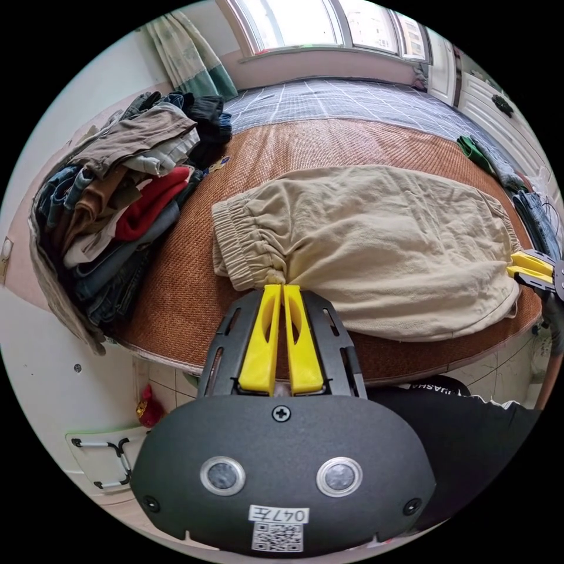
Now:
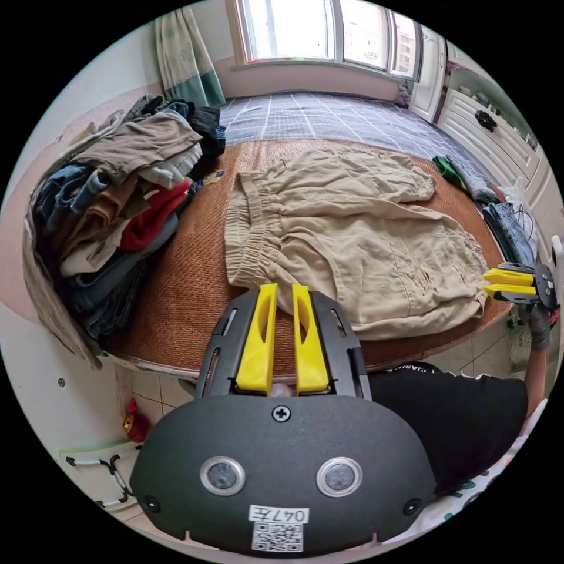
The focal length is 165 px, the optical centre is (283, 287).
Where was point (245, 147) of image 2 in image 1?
[253, 132]
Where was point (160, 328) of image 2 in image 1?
[155, 317]
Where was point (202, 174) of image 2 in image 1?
[209, 162]
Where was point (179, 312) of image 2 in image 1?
[173, 301]
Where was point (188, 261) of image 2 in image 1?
[185, 249]
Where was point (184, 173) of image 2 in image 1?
[175, 159]
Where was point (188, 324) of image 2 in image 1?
[180, 314]
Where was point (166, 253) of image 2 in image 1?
[166, 242]
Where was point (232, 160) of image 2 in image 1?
[238, 145]
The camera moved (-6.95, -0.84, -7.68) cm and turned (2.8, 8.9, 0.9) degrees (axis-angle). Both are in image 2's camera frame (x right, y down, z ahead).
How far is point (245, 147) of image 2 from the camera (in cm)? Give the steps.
In image 1: (253, 132)
Lens distortion: too large to triangulate
Depth by eye ≈ 80.7 cm
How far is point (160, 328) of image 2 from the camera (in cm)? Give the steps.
In image 1: (155, 317)
Lens distortion: too large to triangulate
Depth by eye ≈ 42.8 cm
